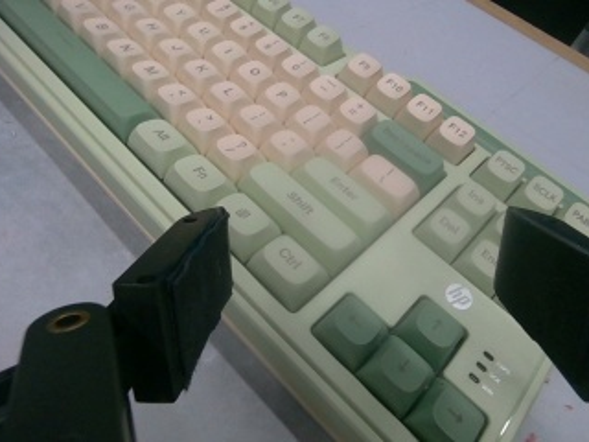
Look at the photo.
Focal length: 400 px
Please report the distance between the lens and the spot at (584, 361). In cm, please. Approximately 6.7 cm
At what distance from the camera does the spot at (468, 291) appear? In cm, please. Approximately 14.0 cm
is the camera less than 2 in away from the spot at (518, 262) No
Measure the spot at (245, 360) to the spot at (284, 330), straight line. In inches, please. Approximately 1.0 in
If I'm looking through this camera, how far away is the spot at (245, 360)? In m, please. Approximately 0.139 m
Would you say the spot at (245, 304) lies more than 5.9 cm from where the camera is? Yes
